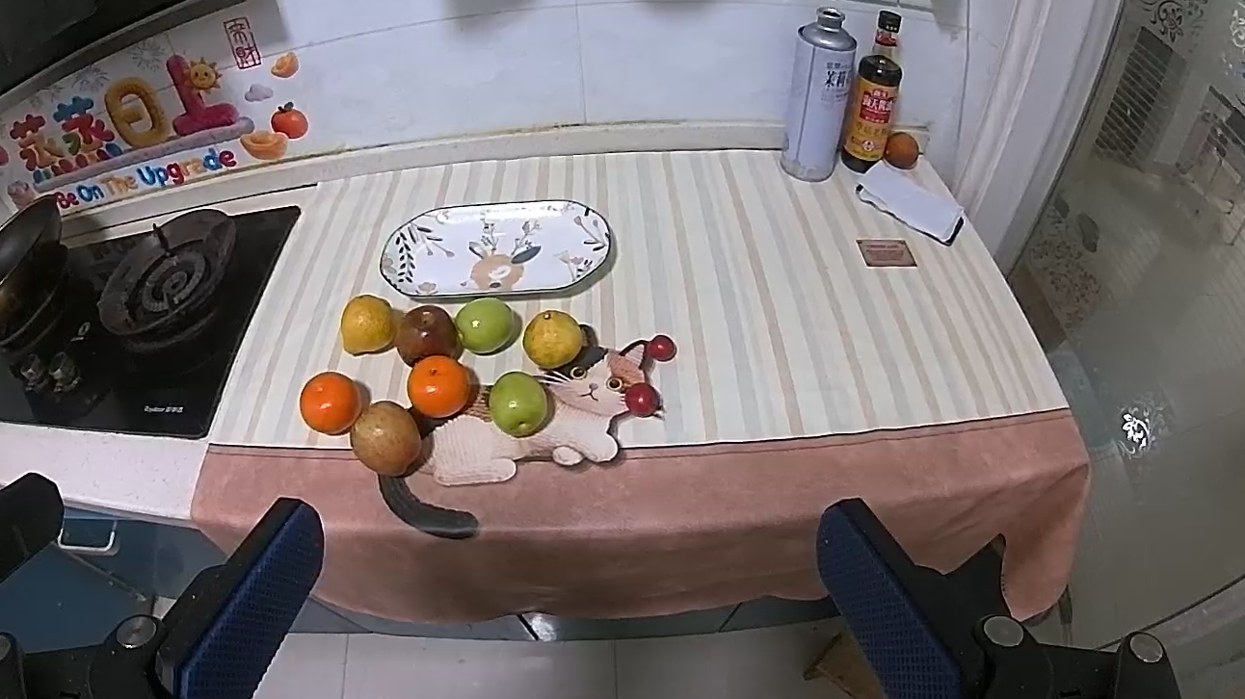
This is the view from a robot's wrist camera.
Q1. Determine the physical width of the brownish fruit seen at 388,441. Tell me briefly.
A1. Something like 6.5 cm.

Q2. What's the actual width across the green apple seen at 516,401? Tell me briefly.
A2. roughly 5.9 cm

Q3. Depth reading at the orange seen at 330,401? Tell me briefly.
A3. About 55.3 cm.

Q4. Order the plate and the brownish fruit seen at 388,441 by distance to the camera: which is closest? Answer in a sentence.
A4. The brownish fruit sits closer.

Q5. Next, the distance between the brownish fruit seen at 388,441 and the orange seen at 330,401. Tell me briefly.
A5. 8.9 cm

